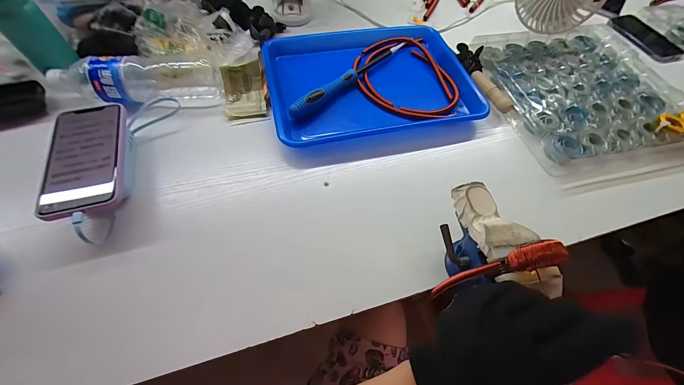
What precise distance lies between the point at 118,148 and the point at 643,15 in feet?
3.509

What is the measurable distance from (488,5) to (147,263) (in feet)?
2.718

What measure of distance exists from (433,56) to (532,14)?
0.184 meters

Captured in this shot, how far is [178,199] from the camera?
367 mm

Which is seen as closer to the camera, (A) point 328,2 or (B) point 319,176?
(B) point 319,176

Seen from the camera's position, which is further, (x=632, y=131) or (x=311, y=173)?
(x=632, y=131)

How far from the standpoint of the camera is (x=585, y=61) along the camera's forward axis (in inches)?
21.19

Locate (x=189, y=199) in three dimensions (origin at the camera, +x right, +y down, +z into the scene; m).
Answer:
(-0.198, 0.010, 0.372)

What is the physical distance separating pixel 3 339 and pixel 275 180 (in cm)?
33.7

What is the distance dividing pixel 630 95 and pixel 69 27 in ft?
3.344

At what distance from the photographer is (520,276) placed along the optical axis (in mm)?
249

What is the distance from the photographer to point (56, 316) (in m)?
0.359

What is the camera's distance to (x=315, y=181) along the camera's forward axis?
15.67 inches

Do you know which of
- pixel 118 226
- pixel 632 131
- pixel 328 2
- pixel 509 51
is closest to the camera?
pixel 118 226

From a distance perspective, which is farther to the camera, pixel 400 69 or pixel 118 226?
pixel 400 69

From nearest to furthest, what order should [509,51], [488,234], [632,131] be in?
[488,234] → [632,131] → [509,51]

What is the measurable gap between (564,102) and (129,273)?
2.279ft

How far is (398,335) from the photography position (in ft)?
1.315

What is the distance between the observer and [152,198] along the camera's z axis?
1.361 ft

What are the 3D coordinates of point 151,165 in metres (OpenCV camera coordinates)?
(-0.273, -0.038, 0.414)

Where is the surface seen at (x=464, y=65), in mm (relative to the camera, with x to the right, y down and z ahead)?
(215, -223, 505)

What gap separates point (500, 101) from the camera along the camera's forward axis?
0.473m

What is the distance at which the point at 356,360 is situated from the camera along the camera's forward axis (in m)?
0.395
